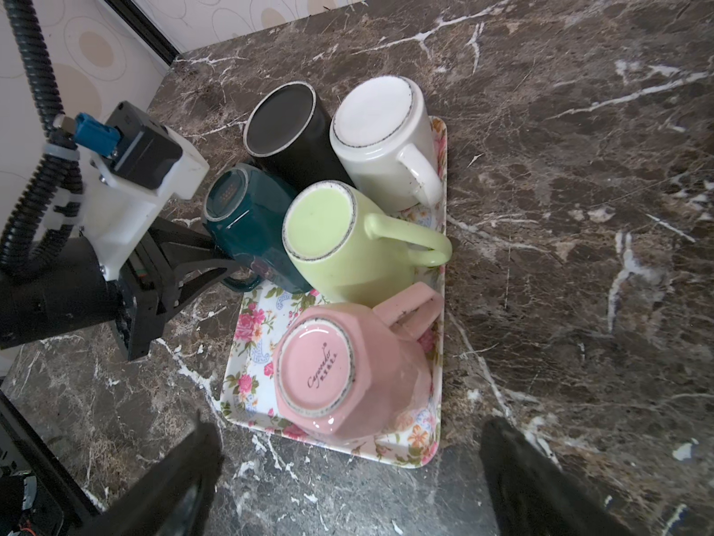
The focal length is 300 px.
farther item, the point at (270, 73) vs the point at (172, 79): the point at (172, 79)
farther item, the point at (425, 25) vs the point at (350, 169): the point at (425, 25)
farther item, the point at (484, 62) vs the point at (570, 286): the point at (484, 62)
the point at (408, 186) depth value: 26.4 centimeters
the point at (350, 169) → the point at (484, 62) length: 20.1 centimeters
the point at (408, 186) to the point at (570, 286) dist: 14.4 centimeters
